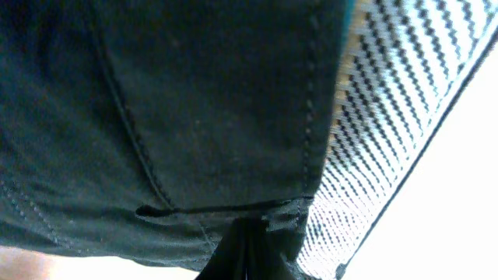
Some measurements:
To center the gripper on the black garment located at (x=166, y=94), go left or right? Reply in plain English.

Left, no doubt.

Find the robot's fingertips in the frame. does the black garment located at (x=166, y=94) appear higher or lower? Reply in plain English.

In the frame, the black garment located at (x=166, y=94) appears higher than the robot's fingertips.

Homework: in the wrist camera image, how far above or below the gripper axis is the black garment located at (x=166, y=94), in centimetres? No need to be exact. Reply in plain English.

Nudge it 5 cm up.

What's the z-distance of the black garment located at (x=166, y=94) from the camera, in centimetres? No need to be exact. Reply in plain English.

It's about 7 cm away.

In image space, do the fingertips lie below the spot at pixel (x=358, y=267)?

No.

